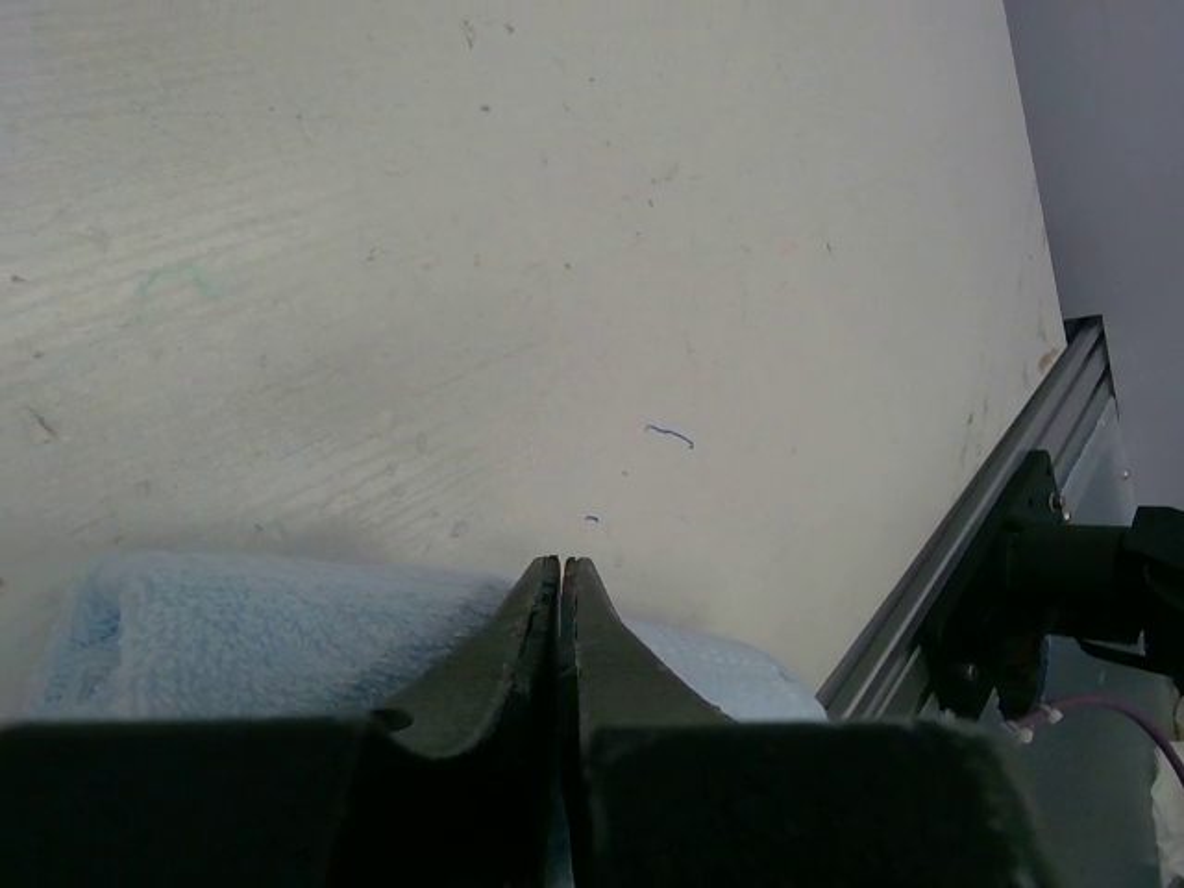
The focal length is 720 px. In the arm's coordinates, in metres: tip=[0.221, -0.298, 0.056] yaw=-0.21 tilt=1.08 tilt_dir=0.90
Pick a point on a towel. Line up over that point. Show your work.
Towel: pixel (167, 633)
Where the gripper would land: (446, 554)
Offset right in the image: about -0.065 m
Offset up in the image: about -0.011 m
Image right, in the arm's axes = (cos(yaw), sin(yaw)) = (cos(-0.21), sin(-0.21)) = (0.978, -0.208)
Image up, in the arm's axes = (-sin(yaw), cos(yaw)) = (0.208, 0.978)
Move = offset right * image right + offset up * image up = -0.065 * (0.978, -0.208) + (-0.011) * (0.208, 0.978) = (-0.066, 0.003) m
Target = tip + move = (0.221, -0.298) + (-0.066, 0.003) = (0.155, -0.295) m
Distance to move = sqrt((-0.066)^2 + 0.003^2) = 0.066 m
Lined up before the move (within 0.02 m)? 0.066 >= 0.02, so no
